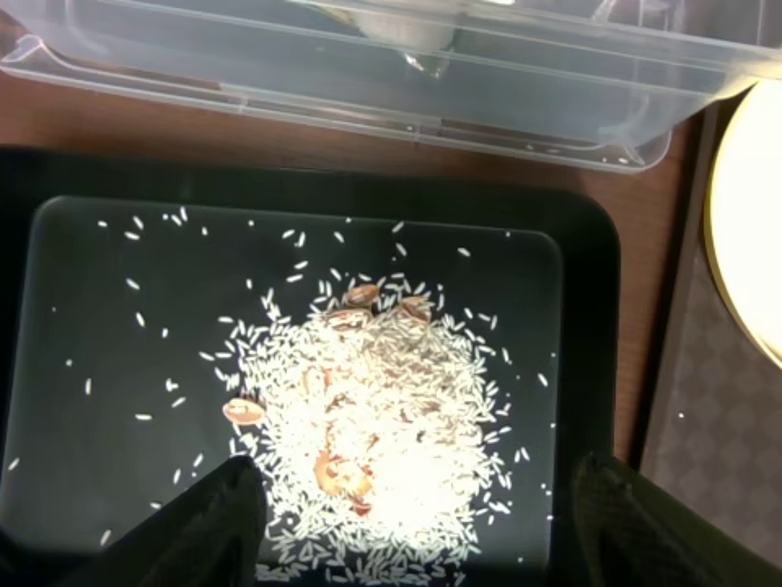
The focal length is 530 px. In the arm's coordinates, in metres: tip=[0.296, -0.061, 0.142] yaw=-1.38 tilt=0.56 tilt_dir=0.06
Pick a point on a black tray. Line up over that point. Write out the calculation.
Black tray: at (4, 212)
Where the gripper would land: (384, 401)
Gap right in the picture ≈ -0.166 m
Gap up in the picture ≈ 0.079 m
Picture right, in the arm's axes = (cos(yaw), sin(yaw)) = (cos(-1.38), sin(-1.38)) = (0.190, -0.982)
Picture up, in the arm's axes = (-sin(yaw), cos(yaw)) = (0.982, 0.190)
Move = gap right × picture right + gap up × picture up = -0.166 × (0.190, -0.982) + 0.079 × (0.982, 0.190) = (0.046, 0.178) m
Goal = tip + move = (0.296, -0.061) + (0.046, 0.178) = (0.342, 0.117) m
Distance to move = √(0.046² + 0.178²) = 0.184 m
Already lined up (within 0.02 m)? 0.184 ≥ 0.02, so no
